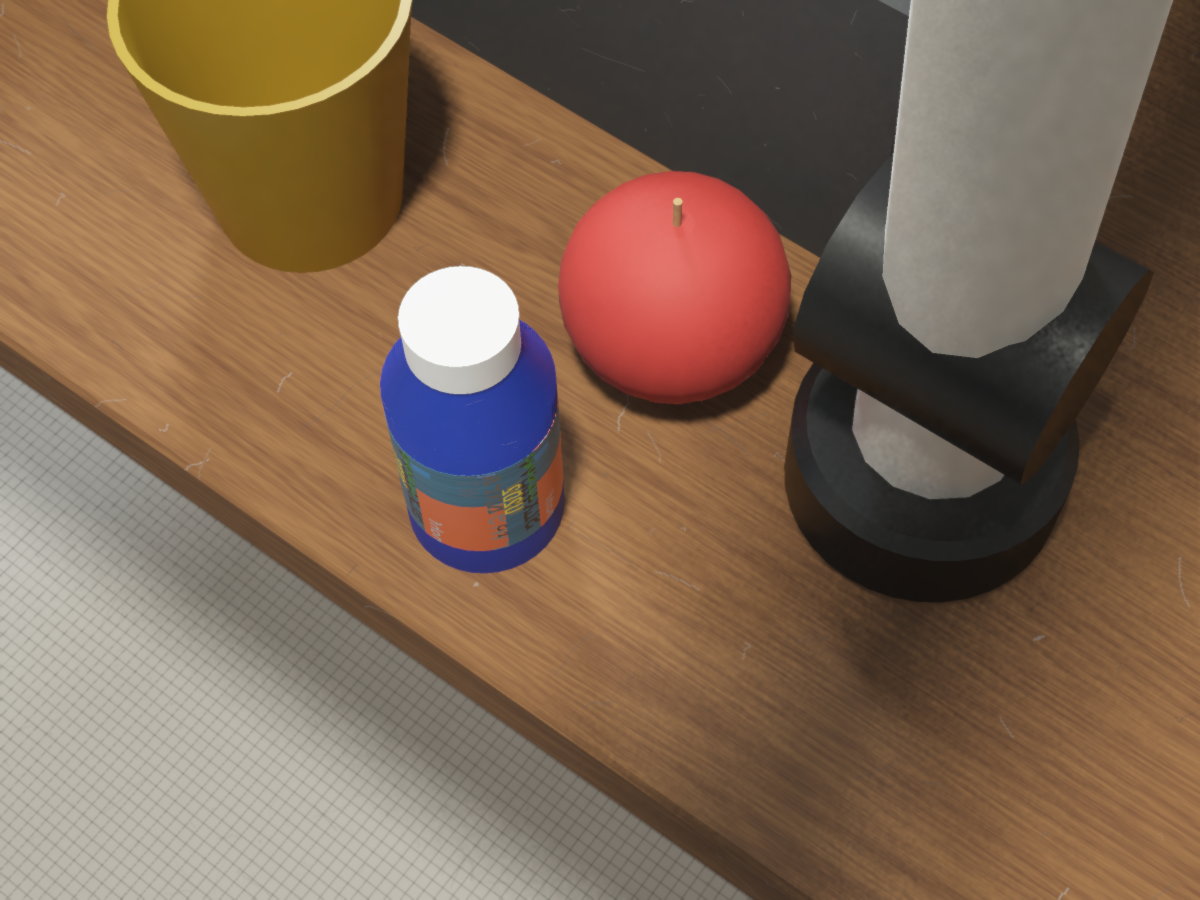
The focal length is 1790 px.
**What's the camera's distance to the cup at 287,156 (cm)?**
51.0

**Which is at less depth: the bottle at 474,423 or the spot at pixel 1078,493?**
bottle at 474,423

**What's the straight distance from the bottle at 474,423 over to the spot at pixel 17,368 (cm)?**
20.1

